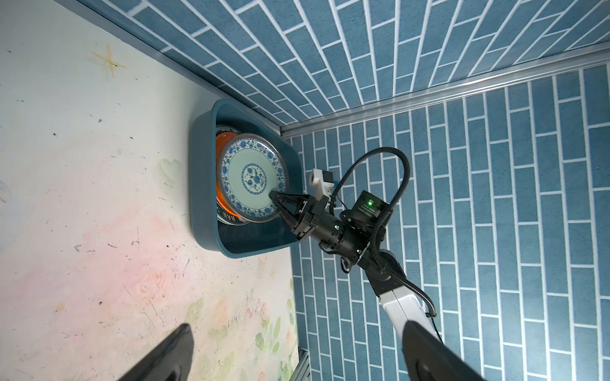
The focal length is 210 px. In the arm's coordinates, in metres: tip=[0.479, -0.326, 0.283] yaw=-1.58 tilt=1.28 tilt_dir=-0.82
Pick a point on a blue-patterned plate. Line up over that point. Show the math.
Blue-patterned plate: at (251, 167)
Going straight down, the gripper lands at: (32, 294)
Error right in the image ≈ 0.224 m
Error up in the image ≈ 0.193 m
Image right, in the arm's axes = (cos(yaw), sin(yaw)) = (cos(-1.58), sin(-1.58)) = (-0.009, -1.000)
Image up, in the arm's axes = (-sin(yaw), cos(yaw)) = (1.000, -0.009)
Move = error right * image right + error up * image up = 0.224 * (-0.009, -1.000) + 0.193 * (1.000, -0.009) = (0.191, -0.226) m
Goal = tip + move = (0.479, -0.326) + (0.191, -0.226) = (0.670, -0.552) m
Length of the move = sqrt(0.191^2 + (-0.226)^2) = 0.296 m
Lined up already (within 0.02 m)? 0.296 >= 0.02, so no
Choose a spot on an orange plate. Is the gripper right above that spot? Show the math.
Orange plate: at (223, 138)
Going straight down, the gripper lands at: (32, 294)
Error right in the image ≈ 0.163 m
Error up in the image ≈ 0.224 m
Image right, in the arm's axes = (cos(yaw), sin(yaw)) = (cos(-1.58), sin(-1.58)) = (-0.009, -1.000)
Image up, in the arm's axes = (-sin(yaw), cos(yaw)) = (1.000, -0.009)
Move = error right * image right + error up * image up = 0.163 * (-0.009, -1.000) + 0.224 * (1.000, -0.009) = (0.223, -0.165) m
Goal = tip + move = (0.479, -0.326) + (0.223, -0.165) = (0.702, -0.491) m
Length of the move = sqrt(0.223^2 + (-0.165)^2) = 0.277 m
Lined up (within 0.02 m)? 0.277 >= 0.02, so no
